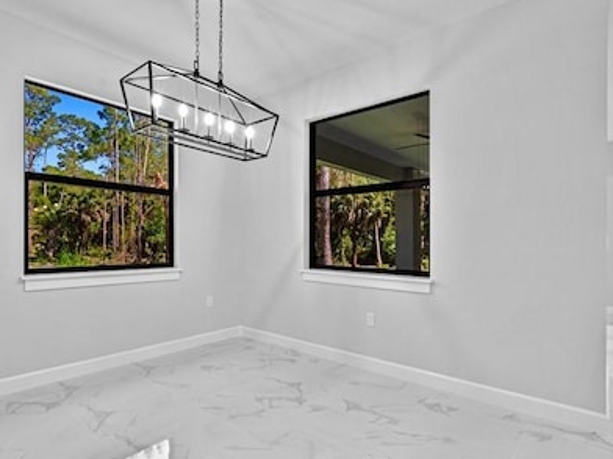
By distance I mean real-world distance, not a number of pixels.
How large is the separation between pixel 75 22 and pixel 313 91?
6.55 ft

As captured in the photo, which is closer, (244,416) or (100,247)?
(244,416)

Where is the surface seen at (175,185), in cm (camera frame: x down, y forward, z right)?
(-41, 380, -124)

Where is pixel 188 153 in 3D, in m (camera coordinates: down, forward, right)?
(-0.73, 3.92, -1.15)

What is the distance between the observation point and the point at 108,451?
1985 mm

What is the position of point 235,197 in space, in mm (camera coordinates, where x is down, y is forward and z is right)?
(-338, 4370, -777)

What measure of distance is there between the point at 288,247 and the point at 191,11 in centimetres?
215

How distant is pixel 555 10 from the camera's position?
261 centimetres

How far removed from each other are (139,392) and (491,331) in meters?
2.43

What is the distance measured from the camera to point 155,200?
375 centimetres

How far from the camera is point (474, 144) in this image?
2.92 metres

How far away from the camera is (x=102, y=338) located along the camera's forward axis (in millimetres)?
3212

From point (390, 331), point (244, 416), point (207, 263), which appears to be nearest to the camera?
point (244, 416)

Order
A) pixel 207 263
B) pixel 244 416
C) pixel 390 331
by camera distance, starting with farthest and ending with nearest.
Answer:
1. pixel 207 263
2. pixel 390 331
3. pixel 244 416

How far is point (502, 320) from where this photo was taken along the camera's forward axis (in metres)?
2.74

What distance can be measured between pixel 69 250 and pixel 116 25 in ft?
5.69

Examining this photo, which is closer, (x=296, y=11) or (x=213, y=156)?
(x=296, y=11)

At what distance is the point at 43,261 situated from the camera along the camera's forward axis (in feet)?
9.77

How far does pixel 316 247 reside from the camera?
398cm

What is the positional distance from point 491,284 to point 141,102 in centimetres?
316

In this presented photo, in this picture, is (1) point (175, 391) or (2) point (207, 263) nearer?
(1) point (175, 391)

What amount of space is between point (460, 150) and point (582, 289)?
1.17 meters

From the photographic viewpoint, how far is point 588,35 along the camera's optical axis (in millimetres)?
2490
